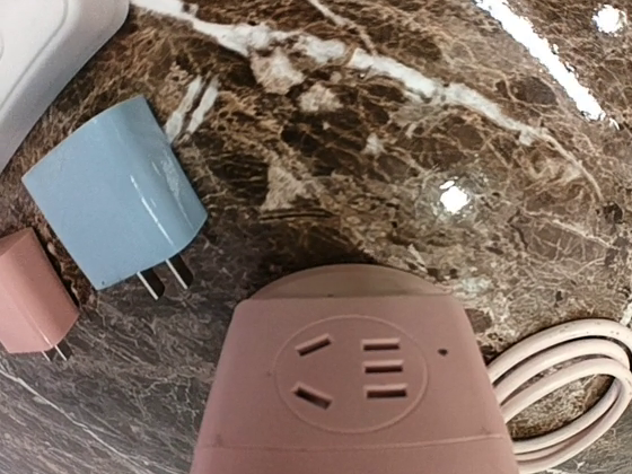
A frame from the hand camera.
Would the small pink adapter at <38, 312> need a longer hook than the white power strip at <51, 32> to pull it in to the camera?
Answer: yes
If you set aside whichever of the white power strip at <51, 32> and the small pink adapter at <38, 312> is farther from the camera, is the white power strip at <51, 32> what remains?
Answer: yes
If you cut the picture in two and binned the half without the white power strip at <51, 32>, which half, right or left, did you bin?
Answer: right
